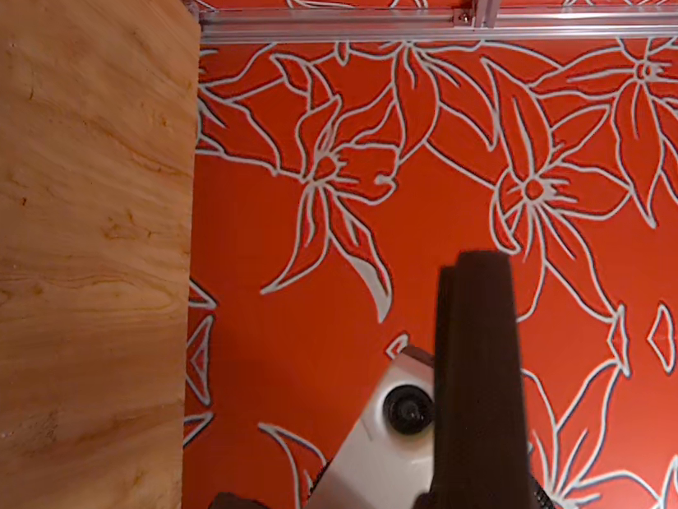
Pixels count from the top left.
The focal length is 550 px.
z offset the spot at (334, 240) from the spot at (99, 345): 0.240 m
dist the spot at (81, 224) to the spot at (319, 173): 0.348 m
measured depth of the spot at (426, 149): 0.784 m
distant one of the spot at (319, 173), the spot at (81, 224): the spot at (319, 173)
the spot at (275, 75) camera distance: 0.830 m
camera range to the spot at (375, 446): 0.239 m
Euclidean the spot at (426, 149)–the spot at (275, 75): 0.243 m
